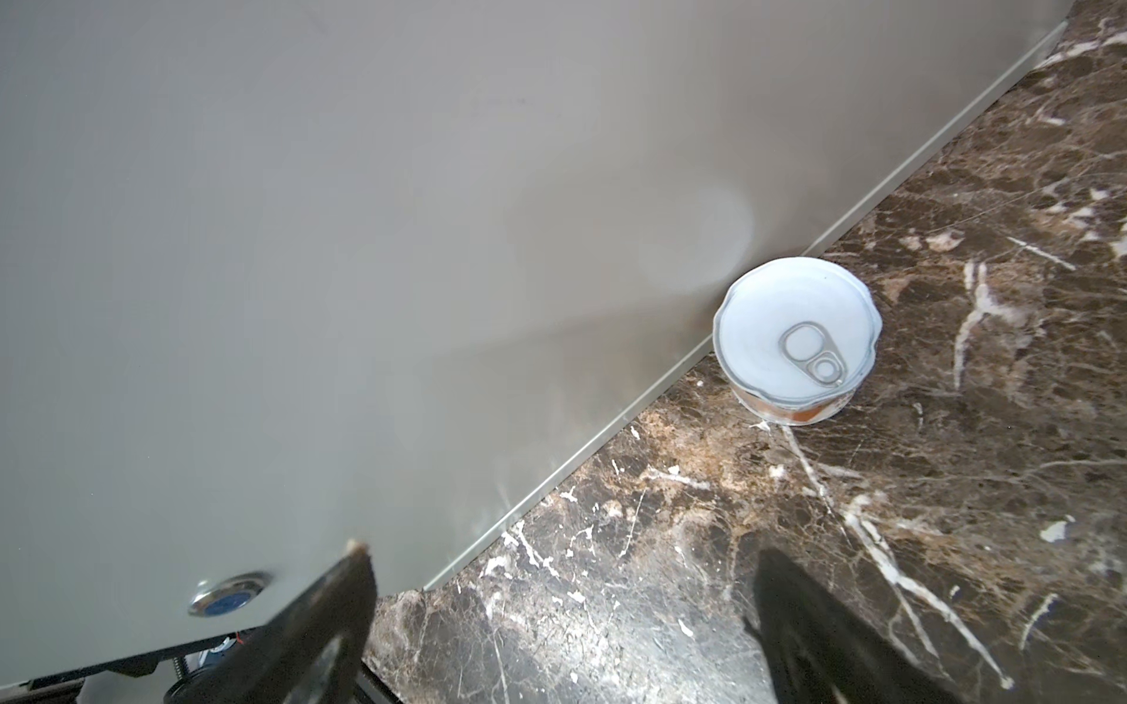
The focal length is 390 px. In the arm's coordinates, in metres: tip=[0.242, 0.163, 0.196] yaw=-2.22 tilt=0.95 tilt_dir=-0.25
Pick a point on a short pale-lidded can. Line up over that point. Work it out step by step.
Short pale-lidded can: at (796, 324)
Where the gripper would land: (702, 538)
Gap right in the image ≈ 0.071 m
Gap up in the image ≈ 0.097 m
Image right, in the arm's axes = (cos(yaw), sin(yaw)) = (cos(-2.22), sin(-2.22)) = (-0.605, -0.797)
Image up, in the arm's axes = (-sin(yaw), cos(yaw)) = (0.797, -0.605)
Move = gap right · image right + gap up · image up = 0.071 · (-0.605, -0.797) + 0.097 · (0.797, -0.605) = (0.034, -0.115) m
Goal = tip + move = (0.242, 0.163) + (0.034, -0.115) = (0.276, 0.048) m
Length of the move = √(0.034² + (-0.115)²) = 0.120 m
Already lined up (within 0.02 m)? 0.120 ≥ 0.02, so no
